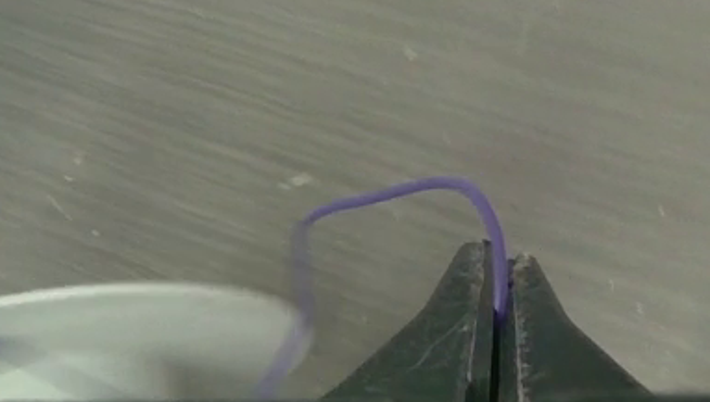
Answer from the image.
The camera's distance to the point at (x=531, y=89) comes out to 54.6 centimetres.
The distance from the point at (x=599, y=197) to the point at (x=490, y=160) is 8.0 centimetres.
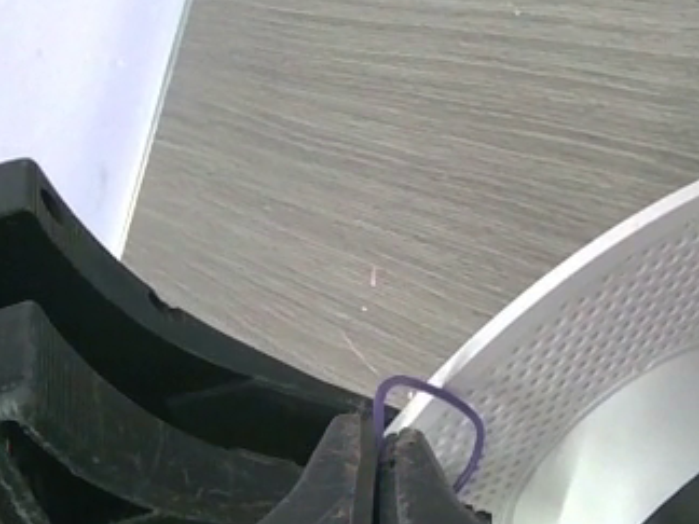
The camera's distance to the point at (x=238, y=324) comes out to 55.3 centimetres.
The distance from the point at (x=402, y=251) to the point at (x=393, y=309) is 2.9 centimetres.
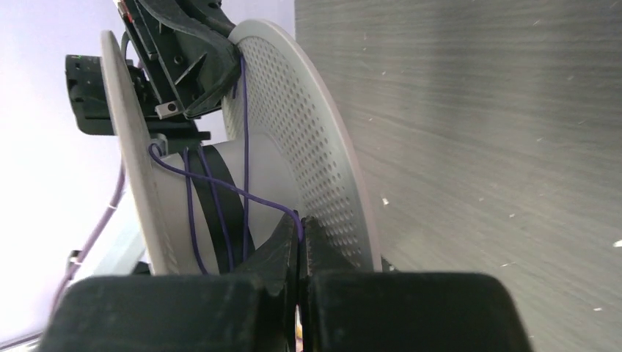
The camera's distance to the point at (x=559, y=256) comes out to 27.7 centimetres.
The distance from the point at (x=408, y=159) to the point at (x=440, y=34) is 15.4 centimetres.
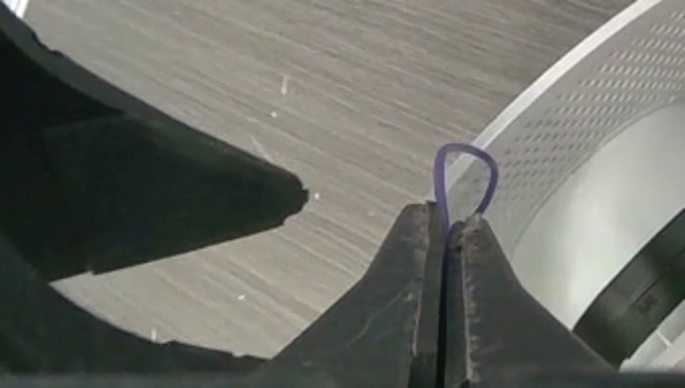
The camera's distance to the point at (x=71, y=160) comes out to 21.5 centimetres.
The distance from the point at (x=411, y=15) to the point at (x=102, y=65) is 23.2 centimetres.
